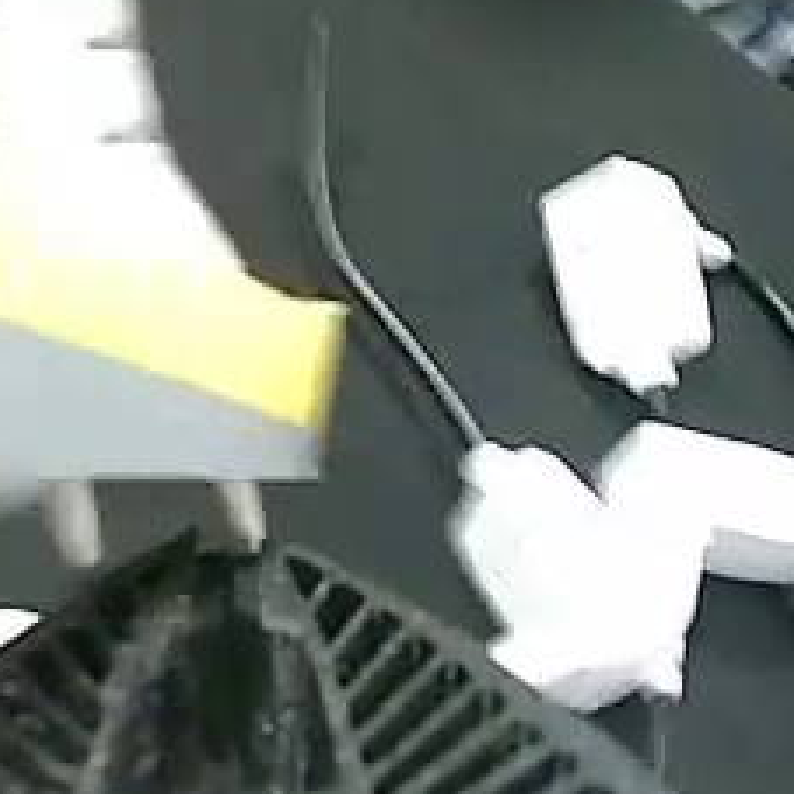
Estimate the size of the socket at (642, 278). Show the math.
Real size ≈ 5.2 cm
Edges: (588, 170), (685, 364)
Apparent size = √((685 − 588)² + (364 − 170)²) = 217 px
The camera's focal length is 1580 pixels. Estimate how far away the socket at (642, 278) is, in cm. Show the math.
Depth = focal length × real size / apparent size = 1580 × 5.2 / 217 = 37.9 cm
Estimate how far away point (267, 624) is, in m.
0.12
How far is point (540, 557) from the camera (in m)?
0.31
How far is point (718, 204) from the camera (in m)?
0.41
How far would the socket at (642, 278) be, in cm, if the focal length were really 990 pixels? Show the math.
Depth = focal length × real size / apparent size = 990 × 5.2 / 217 = 23.7 cm
